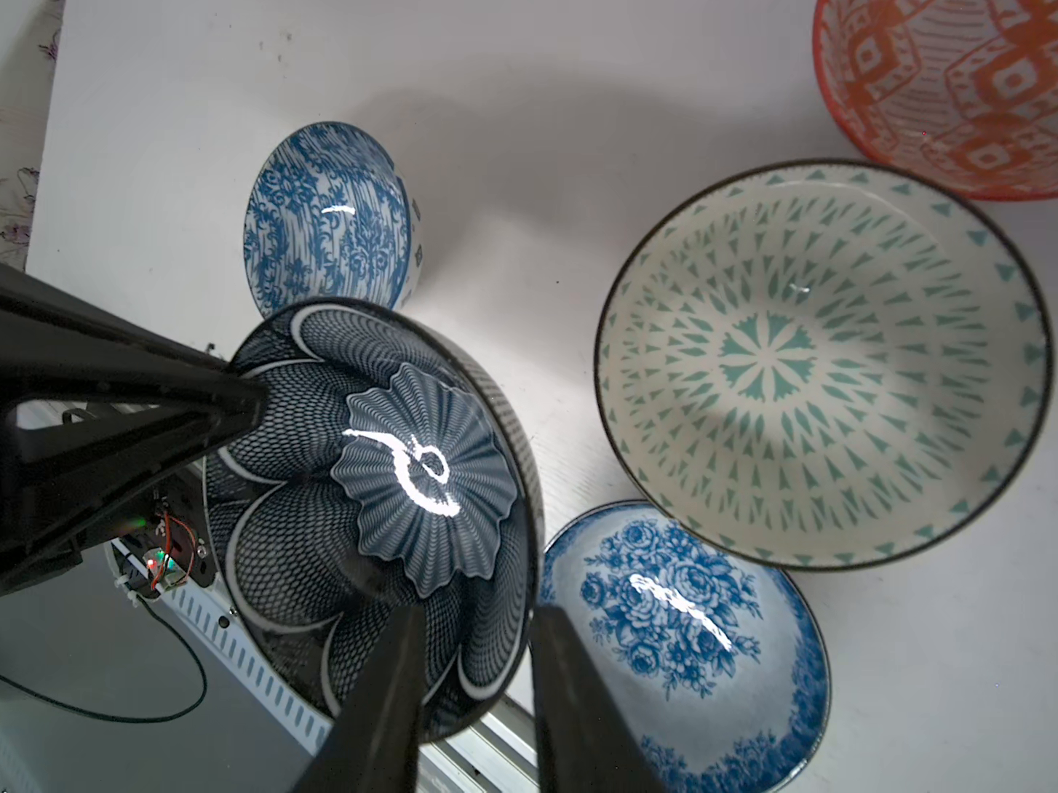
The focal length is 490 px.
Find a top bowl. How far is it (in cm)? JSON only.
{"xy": [825, 336], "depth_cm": 18.1}
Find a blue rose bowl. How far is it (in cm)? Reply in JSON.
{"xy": [330, 239], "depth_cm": 31.3}
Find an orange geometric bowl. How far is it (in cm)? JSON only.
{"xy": [990, 27], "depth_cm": 18.4}
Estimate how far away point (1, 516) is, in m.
0.112
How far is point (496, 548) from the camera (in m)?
0.141
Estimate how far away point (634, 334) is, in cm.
17.8
